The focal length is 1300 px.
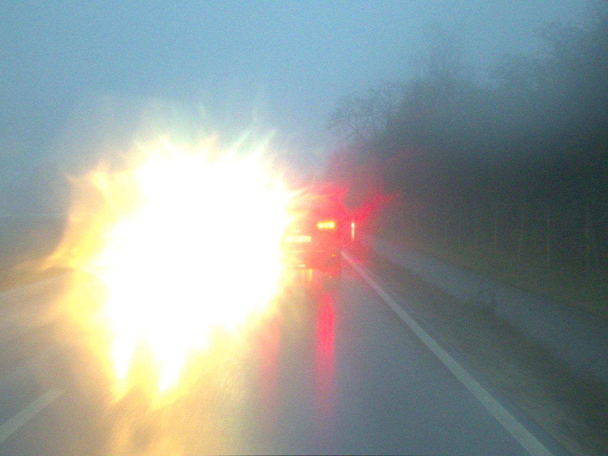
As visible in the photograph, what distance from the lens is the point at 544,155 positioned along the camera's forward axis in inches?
1578

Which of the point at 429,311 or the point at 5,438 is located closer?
the point at 5,438

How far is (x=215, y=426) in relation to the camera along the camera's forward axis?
8.90 m

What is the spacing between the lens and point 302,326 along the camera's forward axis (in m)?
24.6

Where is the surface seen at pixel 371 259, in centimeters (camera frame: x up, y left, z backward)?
(-60, -128, -2472)

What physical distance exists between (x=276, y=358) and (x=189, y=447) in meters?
16.5

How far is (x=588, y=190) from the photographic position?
3867 centimetres

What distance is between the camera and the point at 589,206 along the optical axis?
3338 centimetres

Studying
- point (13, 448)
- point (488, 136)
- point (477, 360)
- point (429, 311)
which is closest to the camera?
point (13, 448)

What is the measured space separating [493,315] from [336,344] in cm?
708

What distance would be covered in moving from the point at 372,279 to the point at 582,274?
8875 millimetres

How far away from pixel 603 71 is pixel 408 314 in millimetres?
15456

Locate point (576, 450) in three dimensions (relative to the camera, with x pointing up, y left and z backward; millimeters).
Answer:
(-1428, -1759, -8402)

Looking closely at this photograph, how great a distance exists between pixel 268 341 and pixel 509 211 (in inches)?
901

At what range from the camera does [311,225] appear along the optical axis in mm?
24696

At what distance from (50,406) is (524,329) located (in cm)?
781

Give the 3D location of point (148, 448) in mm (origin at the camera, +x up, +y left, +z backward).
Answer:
(-1380, 982, -8229)

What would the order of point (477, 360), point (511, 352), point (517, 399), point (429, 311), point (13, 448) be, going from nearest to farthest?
point (13, 448) → point (517, 399) → point (477, 360) → point (511, 352) → point (429, 311)

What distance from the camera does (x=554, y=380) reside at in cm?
1228

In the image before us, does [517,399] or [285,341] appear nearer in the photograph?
[517,399]

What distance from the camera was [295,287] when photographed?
2476 centimetres

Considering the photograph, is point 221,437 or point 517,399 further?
point 517,399

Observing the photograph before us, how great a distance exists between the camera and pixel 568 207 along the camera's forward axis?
39.3m
